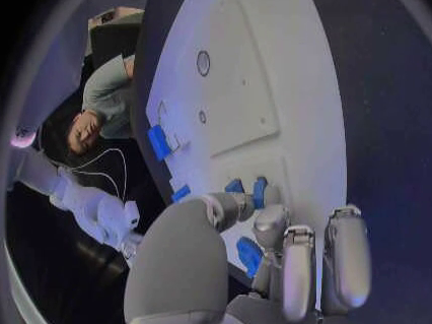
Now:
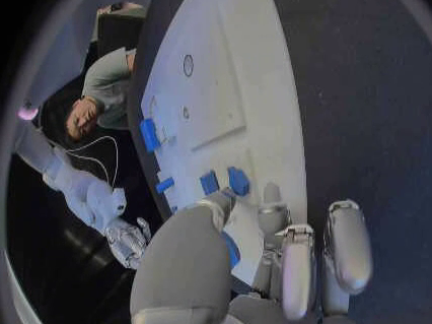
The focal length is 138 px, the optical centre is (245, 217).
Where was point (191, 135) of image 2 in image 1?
[210, 141]
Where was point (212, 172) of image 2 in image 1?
[237, 180]
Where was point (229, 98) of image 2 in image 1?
[260, 100]
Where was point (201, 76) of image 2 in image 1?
[221, 75]
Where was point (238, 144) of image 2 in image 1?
[270, 151]
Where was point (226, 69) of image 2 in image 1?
[255, 67]
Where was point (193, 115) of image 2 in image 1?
[211, 118]
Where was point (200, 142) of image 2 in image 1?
[222, 149]
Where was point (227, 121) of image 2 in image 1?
[258, 126]
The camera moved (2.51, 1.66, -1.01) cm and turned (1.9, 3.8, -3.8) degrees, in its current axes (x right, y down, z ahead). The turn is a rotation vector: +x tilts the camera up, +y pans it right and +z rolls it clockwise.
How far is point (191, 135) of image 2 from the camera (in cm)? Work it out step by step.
In image 1: (210, 141)
Lens distortion: too large to triangulate
Depth ≈ 16.6 cm
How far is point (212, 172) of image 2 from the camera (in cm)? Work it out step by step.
In image 1: (237, 180)
Lens distortion: too large to triangulate
Depth ≈ 16.8 cm
